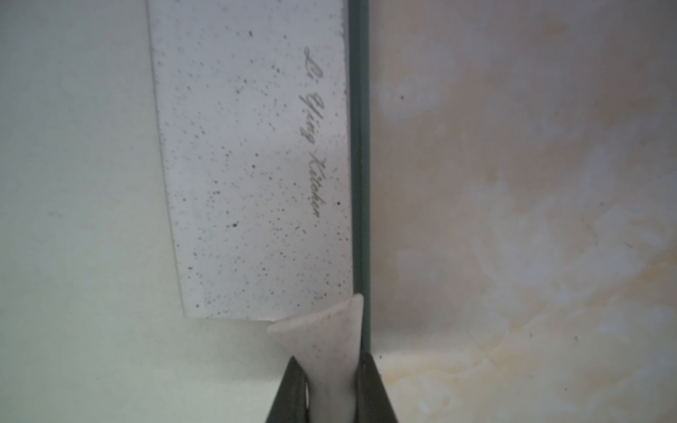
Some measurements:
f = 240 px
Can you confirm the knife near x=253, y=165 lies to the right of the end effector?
no
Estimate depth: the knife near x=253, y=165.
8.0 cm
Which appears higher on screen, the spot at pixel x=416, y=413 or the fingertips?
the fingertips
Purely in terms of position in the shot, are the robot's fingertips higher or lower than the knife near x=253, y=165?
lower
